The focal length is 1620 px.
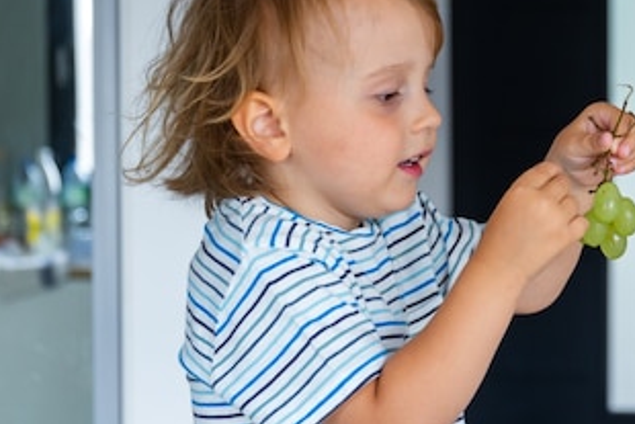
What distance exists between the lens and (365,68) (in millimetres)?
1209

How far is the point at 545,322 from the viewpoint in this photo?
5810 millimetres

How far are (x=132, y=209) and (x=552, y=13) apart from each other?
3425 mm

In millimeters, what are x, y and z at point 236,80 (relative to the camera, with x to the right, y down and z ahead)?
(-62, -101, 1252)

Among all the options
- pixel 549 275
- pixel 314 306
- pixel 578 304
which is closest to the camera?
pixel 314 306

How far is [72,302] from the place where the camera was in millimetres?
2757

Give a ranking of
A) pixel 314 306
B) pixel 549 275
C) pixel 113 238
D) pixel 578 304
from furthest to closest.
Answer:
pixel 578 304 > pixel 113 238 > pixel 549 275 > pixel 314 306

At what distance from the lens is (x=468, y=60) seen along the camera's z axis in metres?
5.84

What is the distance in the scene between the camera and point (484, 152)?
5.84 meters

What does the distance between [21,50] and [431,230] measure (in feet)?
4.86

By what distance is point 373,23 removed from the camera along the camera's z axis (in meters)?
1.21

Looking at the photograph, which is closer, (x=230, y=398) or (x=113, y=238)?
(x=230, y=398)

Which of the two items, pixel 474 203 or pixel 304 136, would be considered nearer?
pixel 304 136

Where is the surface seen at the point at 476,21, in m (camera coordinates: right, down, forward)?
(0.57, -0.69, 5.83)

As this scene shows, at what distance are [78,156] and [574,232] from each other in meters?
1.69

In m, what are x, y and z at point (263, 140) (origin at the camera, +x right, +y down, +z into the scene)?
(-0.04, -0.06, 1.25)

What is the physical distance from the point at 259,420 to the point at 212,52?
0.94ft

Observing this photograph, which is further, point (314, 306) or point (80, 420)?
point (80, 420)

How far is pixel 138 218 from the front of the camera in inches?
103

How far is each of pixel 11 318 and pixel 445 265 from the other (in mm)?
1527

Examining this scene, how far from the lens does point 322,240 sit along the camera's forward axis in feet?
4.06

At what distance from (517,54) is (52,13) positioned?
3296 millimetres

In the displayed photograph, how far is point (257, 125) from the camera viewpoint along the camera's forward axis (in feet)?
4.08
